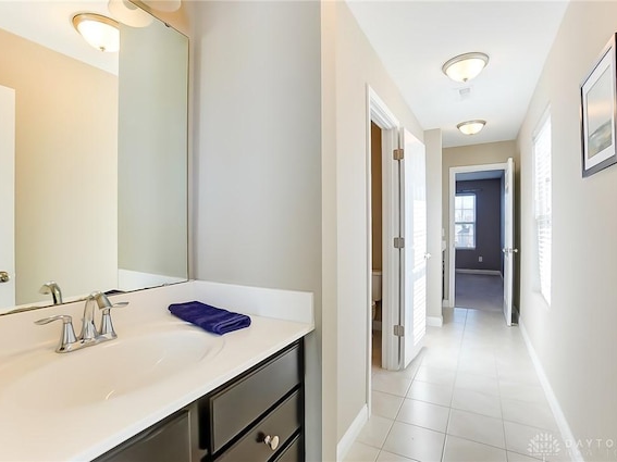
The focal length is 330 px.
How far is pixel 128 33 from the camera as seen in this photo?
52.9 inches

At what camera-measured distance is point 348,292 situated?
5.94 feet

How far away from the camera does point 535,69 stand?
2.57 m

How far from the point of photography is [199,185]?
1.56 metres

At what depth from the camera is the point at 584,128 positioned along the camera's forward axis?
5.13 ft

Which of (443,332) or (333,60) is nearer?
(333,60)

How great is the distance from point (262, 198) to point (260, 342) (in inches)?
23.8

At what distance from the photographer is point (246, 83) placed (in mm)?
1446

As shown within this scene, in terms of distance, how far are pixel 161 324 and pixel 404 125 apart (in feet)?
8.94

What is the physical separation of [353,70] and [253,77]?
2.29ft

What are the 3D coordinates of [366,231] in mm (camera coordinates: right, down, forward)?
(362, 0, 2075)

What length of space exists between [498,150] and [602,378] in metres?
4.07

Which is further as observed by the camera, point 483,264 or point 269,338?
point 483,264

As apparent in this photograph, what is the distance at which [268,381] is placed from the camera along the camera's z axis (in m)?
1.07

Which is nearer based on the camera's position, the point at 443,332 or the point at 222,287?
the point at 222,287

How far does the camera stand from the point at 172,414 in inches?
29.4

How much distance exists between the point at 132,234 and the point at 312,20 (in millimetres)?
1165

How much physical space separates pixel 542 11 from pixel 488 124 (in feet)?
7.19

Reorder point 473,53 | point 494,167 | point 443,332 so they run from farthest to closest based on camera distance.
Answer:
1. point 494,167
2. point 443,332
3. point 473,53

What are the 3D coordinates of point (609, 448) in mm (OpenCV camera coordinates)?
(1163, 841, 1292)

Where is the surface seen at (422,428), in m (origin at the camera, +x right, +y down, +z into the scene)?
(0.69, 1.19, 1.99)

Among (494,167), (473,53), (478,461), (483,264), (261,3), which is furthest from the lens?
(483,264)

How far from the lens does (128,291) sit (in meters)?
1.28
